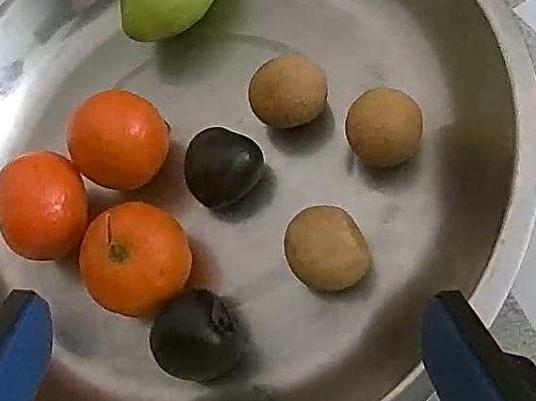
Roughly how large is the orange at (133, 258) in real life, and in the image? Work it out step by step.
Actual span ≈ 3.4 cm
Edge pixels: (98, 217), (168, 299)
Span in pixels = √((168 - 98)² + (299 - 217)²) = 108 px
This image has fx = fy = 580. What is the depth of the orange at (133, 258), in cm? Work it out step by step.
Distance from the camera = focal length × actual span / span in pixels = 580 × 3.4 / 108 = 18.3 cm
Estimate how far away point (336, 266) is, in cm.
16.3
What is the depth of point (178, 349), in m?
0.17
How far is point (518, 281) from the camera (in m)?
0.16
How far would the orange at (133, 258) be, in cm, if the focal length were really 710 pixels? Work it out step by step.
Distance from the camera = focal length × actual span / span in pixels = 710 × 3.4 / 108 = 22.4 cm
